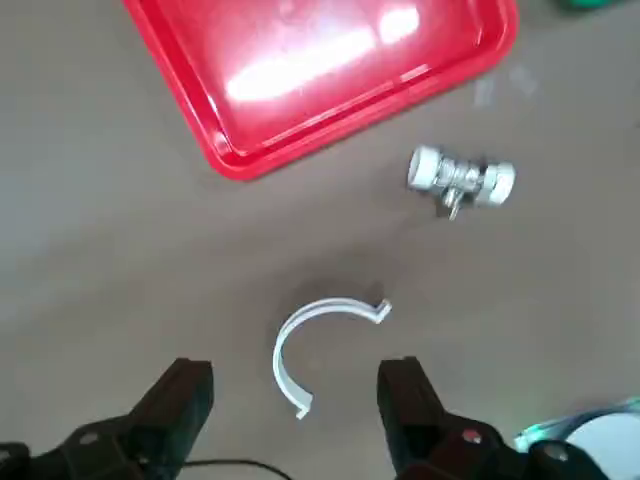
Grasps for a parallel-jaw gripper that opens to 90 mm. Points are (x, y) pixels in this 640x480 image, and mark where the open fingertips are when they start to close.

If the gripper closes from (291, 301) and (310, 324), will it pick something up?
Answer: Yes

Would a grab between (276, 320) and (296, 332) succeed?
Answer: Yes

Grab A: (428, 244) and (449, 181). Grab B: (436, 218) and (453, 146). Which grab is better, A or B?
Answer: B

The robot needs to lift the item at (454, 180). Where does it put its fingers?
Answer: [[441, 219], [463, 148]]

